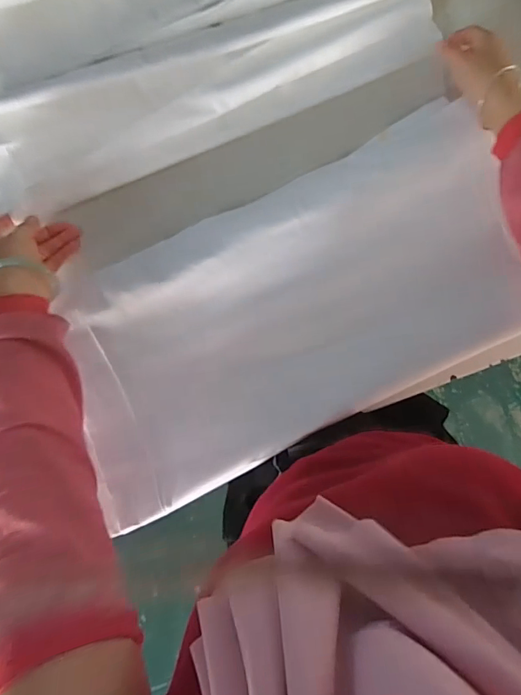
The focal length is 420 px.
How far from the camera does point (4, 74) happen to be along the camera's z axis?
46.0 cm

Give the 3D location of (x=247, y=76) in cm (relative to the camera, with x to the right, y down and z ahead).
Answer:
(-1.5, -31.4, 45.9)

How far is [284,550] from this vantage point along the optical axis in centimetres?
25.0

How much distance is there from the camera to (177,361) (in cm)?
47.7

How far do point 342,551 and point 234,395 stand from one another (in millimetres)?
268

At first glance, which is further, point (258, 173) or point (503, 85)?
point (258, 173)

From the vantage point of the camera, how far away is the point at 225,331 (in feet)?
1.584

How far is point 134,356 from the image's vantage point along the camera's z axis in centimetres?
47.5

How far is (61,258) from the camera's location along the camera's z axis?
50.7cm

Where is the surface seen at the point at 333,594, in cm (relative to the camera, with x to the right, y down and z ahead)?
(3.7, 11.8, 21.2)

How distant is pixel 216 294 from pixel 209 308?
18mm

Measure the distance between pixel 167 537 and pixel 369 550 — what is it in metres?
0.308

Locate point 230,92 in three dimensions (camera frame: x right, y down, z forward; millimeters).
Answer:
(-34, -296, 463)

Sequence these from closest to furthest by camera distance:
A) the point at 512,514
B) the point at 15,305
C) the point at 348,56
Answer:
the point at 512,514 < the point at 15,305 < the point at 348,56

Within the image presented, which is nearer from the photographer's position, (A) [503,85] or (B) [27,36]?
(A) [503,85]

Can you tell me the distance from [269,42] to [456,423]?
48.36 inches

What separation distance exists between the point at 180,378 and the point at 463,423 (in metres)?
1.145

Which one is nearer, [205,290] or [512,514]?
[512,514]

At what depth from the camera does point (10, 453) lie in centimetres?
33.9

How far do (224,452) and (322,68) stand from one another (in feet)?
1.489

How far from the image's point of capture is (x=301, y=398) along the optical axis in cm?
50.5

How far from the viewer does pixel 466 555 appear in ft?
0.686

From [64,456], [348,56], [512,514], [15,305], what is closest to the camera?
[512,514]
